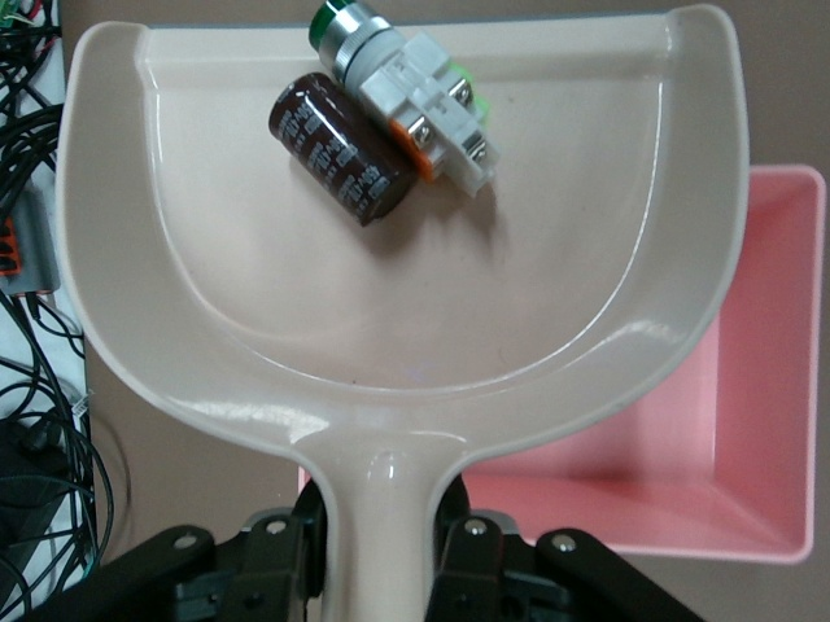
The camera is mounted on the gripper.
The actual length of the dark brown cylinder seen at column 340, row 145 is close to 60 mm.
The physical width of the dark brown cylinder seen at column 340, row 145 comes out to 30 mm.
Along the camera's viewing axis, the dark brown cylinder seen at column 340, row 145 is 187 mm out.
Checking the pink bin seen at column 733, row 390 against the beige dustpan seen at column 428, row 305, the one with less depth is the beige dustpan.
